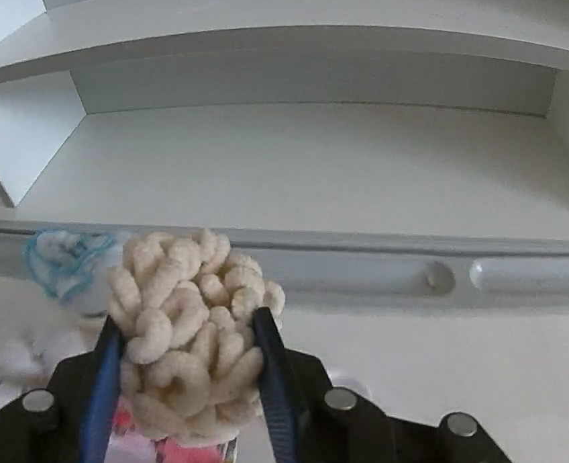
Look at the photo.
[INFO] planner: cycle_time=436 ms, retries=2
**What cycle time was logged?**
The logged cycle time was 436 ms.

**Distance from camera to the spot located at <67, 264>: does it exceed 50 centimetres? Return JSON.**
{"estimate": false}

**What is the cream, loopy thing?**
A bundle of chunky, fuzzy yarn

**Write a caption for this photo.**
A gripper holds a fluffy cream bundle in front of an empty white shelf.

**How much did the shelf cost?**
Can't tell from the photo

